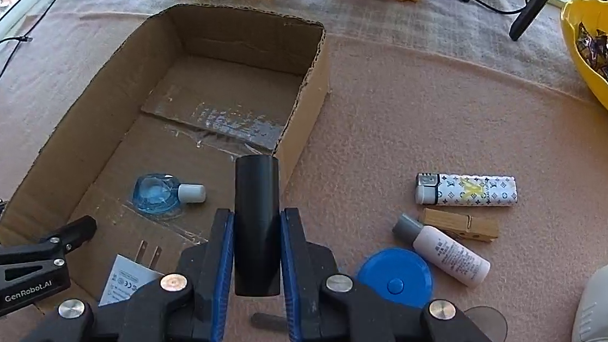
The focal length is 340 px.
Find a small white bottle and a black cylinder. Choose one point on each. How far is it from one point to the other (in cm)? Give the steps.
Small white bottle: pixel (445, 252), depth ~ 17.0 cm
Black cylinder: pixel (256, 222), depth ~ 11.3 cm
Gap in the image plane ~ 12.1 cm
Depth gap = 17.0 - 11.3 = 5.7 cm
Distance = sqrt(gap in the image plane**2 + depth gap**2) = sqrt(12.1**2 + 5.7**2) = 13.4 cm
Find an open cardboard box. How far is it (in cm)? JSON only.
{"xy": [312, 86], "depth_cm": 21.2}
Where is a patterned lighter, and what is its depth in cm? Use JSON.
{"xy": [467, 189], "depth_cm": 19.5}
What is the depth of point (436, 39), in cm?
29.2
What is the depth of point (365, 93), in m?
0.269
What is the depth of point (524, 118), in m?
0.223
